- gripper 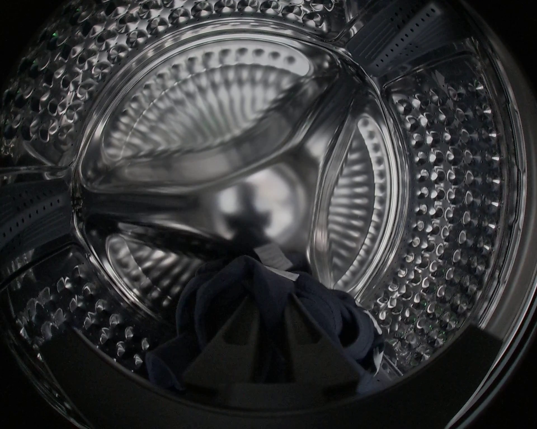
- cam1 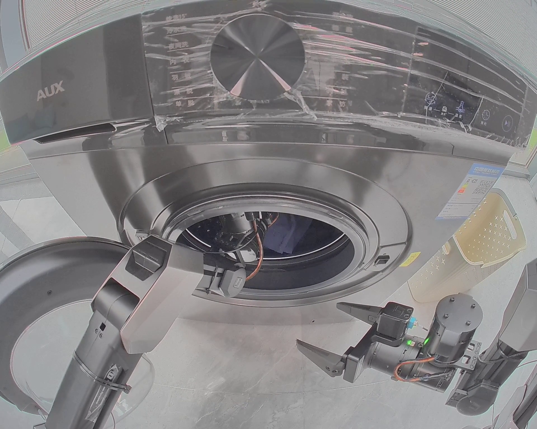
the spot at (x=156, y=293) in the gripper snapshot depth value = 15 centimetres.
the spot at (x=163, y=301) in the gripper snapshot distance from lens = 16 centimetres.
